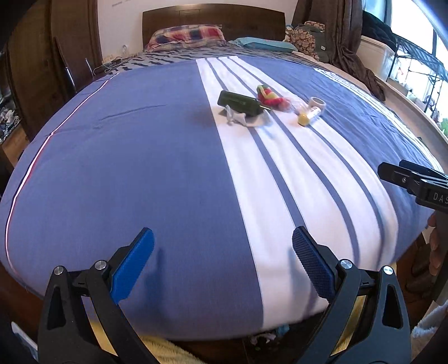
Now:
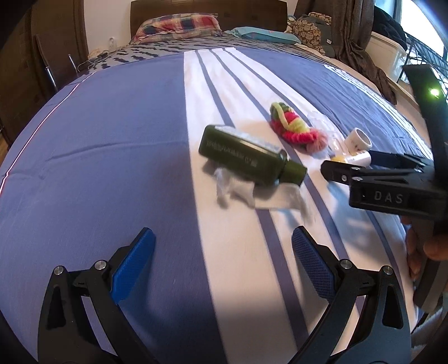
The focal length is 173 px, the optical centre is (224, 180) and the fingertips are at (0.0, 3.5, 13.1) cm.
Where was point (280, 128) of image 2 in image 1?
[262, 99]
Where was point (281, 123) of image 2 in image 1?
[263, 96]
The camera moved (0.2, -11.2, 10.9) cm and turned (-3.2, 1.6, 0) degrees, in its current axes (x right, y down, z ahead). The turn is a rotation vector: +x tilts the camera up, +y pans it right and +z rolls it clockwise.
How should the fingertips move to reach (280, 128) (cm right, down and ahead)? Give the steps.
In image 1: (262, 99)
Lens distortion: too large to triangulate
Estimated depth ≈ 17.7 cm
Right of the camera ≈ 6.1 cm
Down from the camera ≈ -5.8 cm
From the fingertips = (right, down, depth) - fingertips = (6.1, -5.8, 17.7) - (0.0, 3.5, 13.1) = (6.1, -9.3, 4.6) cm
Between the fingers? no
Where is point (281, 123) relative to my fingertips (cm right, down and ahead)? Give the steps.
In image 1: (263, 96)
Lens distortion: too large to triangulate
Estimated depth ≈ 17.4 cm
Right of the camera ≈ 6.1 cm
Down from the camera ≈ -6.2 cm
From the fingertips = (right, down, depth) - fingertips = (6.1, -6.2, 17.4) - (0.0, 3.5, 13.1) = (6.1, -9.7, 4.3) cm
Between the fingers? no
